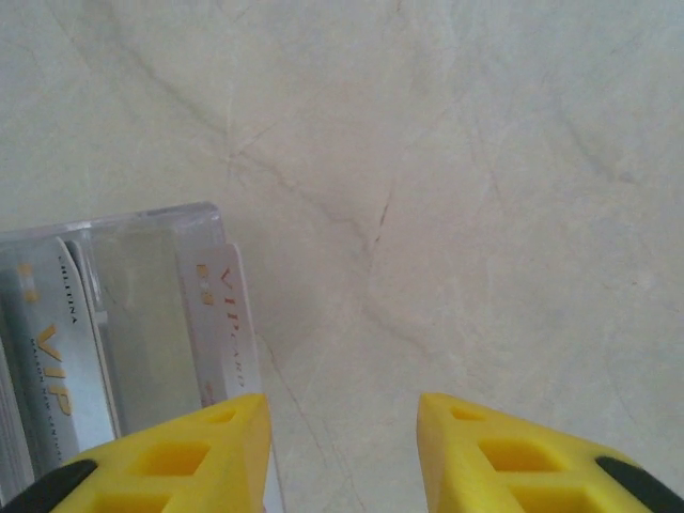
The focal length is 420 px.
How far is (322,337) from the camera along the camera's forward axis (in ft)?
0.594

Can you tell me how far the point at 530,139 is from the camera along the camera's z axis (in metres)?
0.202

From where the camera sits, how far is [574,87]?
0.207 metres

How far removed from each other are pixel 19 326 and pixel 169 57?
10.9 cm

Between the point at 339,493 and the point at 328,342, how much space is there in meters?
0.068

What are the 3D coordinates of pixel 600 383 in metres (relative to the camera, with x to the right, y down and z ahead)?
(0.138, 0.066, 0.218)

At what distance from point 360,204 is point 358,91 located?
0.049 m

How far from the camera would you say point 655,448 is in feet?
0.750

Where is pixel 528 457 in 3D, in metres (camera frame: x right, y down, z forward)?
(0.032, 0.034, 0.070)

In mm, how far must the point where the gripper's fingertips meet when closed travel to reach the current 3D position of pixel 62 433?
89

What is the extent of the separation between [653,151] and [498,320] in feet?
0.412

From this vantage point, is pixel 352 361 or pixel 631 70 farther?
pixel 631 70

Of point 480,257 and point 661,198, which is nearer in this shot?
point 480,257

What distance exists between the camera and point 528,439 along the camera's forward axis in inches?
2.72

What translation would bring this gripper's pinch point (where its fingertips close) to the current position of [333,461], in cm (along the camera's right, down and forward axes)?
(-0.3, 5.5, 9.2)

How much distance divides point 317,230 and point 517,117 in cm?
11.2

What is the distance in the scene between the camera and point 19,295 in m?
0.122

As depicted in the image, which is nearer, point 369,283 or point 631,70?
point 369,283

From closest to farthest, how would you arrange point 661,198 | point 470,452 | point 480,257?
1. point 470,452
2. point 480,257
3. point 661,198

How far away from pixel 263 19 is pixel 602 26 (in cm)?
16.9

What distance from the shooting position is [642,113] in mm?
217

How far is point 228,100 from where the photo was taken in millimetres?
168

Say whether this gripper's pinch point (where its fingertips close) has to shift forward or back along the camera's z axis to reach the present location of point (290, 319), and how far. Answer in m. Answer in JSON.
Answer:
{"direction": "forward", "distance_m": 0.084}

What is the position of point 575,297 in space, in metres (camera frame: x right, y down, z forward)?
(0.121, 0.020, 0.212)

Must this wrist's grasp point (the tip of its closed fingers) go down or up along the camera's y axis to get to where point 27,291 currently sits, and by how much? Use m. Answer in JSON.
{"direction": "up", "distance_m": 0.026}

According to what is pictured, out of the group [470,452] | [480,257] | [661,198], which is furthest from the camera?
[661,198]

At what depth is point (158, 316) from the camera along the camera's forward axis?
16.3cm
